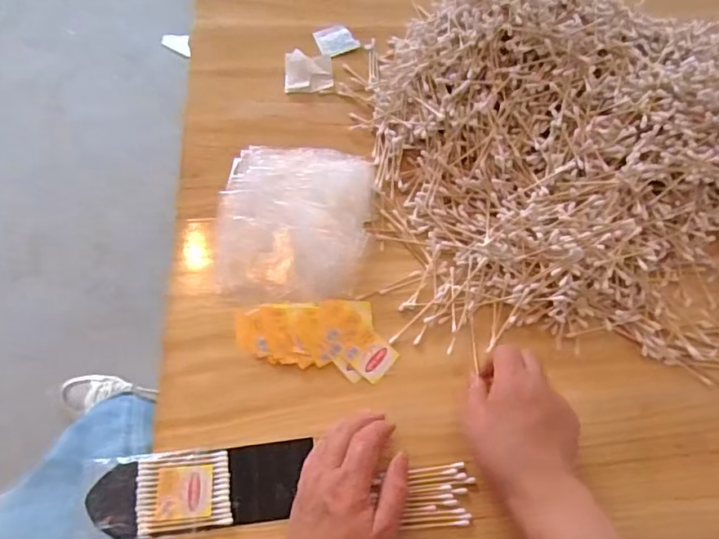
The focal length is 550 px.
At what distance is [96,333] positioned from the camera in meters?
1.097

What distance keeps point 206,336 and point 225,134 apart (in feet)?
0.826

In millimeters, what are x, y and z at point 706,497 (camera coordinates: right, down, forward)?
(287, 189, 454)

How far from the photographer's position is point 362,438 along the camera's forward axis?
0.419 meters

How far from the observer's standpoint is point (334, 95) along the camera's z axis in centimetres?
65.6

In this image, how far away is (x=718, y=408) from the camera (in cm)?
49.4

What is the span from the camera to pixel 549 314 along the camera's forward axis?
518mm

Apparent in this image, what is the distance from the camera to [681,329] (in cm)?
52.7

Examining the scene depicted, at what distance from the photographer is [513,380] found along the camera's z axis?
43.1cm

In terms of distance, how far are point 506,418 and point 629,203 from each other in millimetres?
270

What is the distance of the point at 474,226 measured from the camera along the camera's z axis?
55.6cm

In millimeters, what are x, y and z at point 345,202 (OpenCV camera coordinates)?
(-15, -68, 558)

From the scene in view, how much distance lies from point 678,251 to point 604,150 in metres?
0.126

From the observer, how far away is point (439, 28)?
1.978 ft

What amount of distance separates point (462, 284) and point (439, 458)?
16.7 centimetres

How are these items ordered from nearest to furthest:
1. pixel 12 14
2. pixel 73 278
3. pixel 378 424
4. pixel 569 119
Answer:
pixel 378 424 < pixel 569 119 < pixel 73 278 < pixel 12 14

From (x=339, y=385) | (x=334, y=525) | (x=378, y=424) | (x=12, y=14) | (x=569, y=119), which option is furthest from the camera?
(x=12, y=14)

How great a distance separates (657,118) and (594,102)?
0.065m

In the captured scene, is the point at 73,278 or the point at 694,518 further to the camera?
the point at 73,278

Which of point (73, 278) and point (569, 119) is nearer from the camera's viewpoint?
point (569, 119)

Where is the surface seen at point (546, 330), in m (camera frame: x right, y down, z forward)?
(0.179, 0.058, 0.527)

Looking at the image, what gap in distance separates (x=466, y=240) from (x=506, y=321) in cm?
9.3
